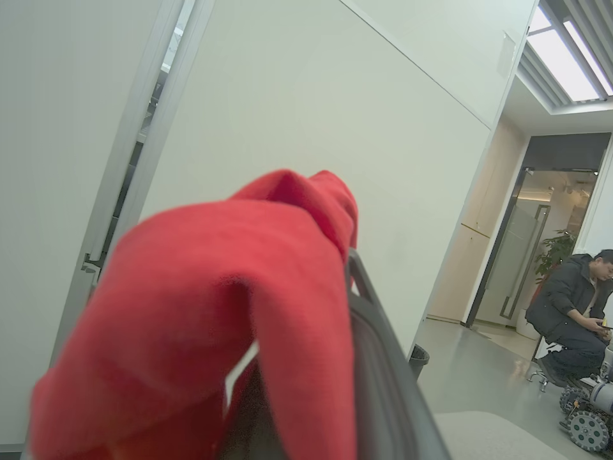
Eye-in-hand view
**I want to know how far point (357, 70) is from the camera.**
It's roughly 82.2 cm from the lens.

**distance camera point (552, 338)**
About 222.3 cm from the camera.

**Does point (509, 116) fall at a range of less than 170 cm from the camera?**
Nope.

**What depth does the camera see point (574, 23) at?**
The camera is 234.3 cm from point (574, 23).

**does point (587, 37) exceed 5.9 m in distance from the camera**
Nope.

